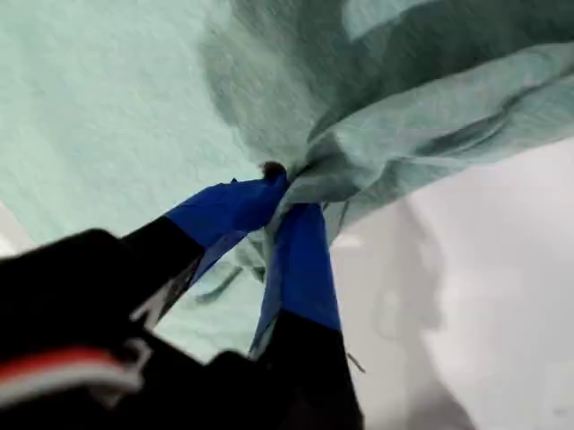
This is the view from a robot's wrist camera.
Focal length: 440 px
**If I'm looking through this camera, how far away is the point at <421, 337>? No need to be exact. Tell me briefly.**
Approximately 22 cm.

**If I'm looking through this camera, how far away is the point at <370, 230>? No need to be exact. Tell me briefly.**
Approximately 19 cm.

**If I'm looking through this camera, how far away is the point at <568, 365>? No need to be exact. Tell me briefly.**
Approximately 20 cm.

**If I'm looking through this camera, how far away is the point at <560, 289>? No need to be exact. Tell me briefly.**
Approximately 18 cm.

**If I'm looking through this camera, how far away is the point at <478, 363>? No need to be exact. Tell me briefly.**
Approximately 22 cm.

**If I'm looking through this camera, how far away is the point at <560, 331>? No need to be exact. Tell me briefly.**
Approximately 19 cm.

**depth from camera for the point at <516, 187>
No need to be exact. Tell me briefly.**
Approximately 16 cm.

